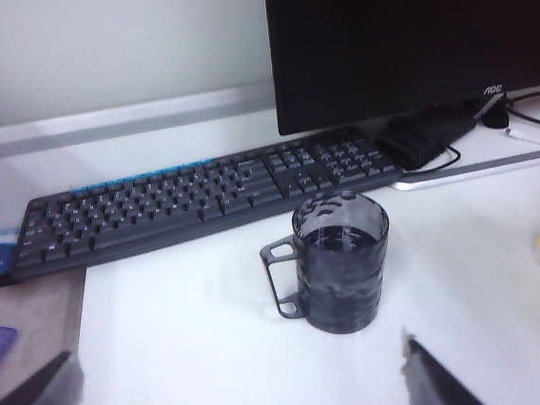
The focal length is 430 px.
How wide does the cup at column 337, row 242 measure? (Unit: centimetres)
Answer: 10 centimetres
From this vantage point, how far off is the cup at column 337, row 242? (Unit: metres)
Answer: 0.40 metres
